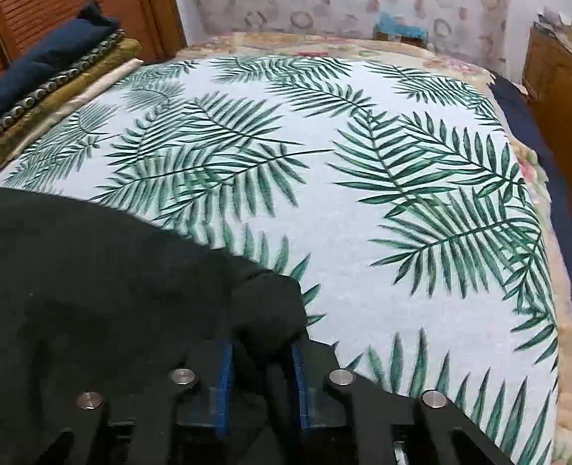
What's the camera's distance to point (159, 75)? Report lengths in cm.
38.4 centimetres.
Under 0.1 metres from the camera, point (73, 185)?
No.
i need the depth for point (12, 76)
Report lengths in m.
0.275 metres.
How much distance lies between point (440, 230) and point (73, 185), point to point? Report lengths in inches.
11.1 inches.
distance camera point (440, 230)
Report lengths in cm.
16.4 centimetres.
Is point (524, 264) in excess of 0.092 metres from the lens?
Yes.
